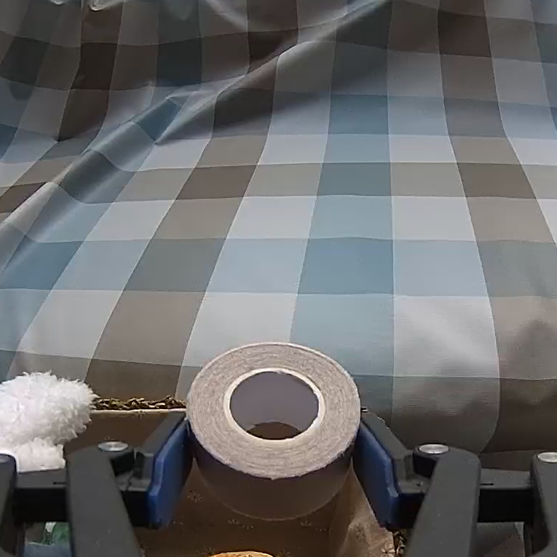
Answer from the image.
Starting from the middle of the photo, should the arm slide right or left to avoid the white plush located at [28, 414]? -> right
To decrease the gap between the white plush and the tape roll by moving only the white plush, do I sweep it right or left in the image? -> right
